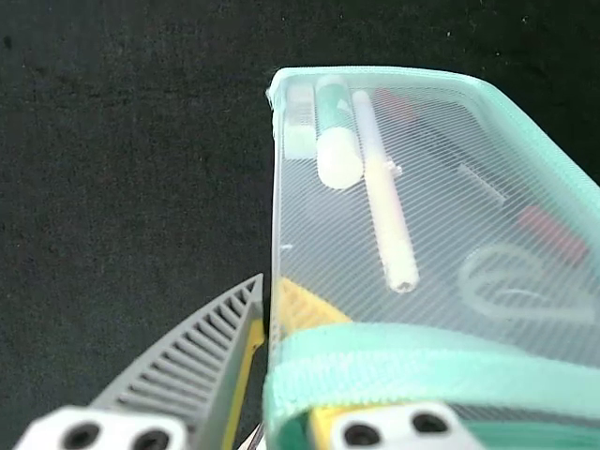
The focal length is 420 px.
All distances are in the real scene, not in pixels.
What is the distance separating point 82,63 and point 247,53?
0.358 feet

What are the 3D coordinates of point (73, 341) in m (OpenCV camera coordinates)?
(-0.151, 0.082, 0.286)

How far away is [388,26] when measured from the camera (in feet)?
0.841

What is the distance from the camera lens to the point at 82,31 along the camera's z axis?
27.5 cm

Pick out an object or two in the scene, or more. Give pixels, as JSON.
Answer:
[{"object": "pouch", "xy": [441, 187]}, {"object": "pale pen", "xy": [389, 220]}, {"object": "white tube", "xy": [335, 141]}]

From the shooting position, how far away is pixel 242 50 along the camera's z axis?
26.6cm

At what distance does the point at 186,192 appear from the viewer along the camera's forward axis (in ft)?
0.897

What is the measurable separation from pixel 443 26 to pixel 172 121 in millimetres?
176

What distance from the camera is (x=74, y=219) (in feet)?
0.923

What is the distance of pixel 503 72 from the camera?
25.1 centimetres

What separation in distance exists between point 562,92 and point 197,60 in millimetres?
222

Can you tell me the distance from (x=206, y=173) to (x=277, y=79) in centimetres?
7.4

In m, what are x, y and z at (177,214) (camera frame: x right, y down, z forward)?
(-0.078, -0.003, 0.275)

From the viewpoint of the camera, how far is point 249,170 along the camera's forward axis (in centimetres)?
26.9

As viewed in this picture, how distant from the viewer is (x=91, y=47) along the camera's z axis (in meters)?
0.275
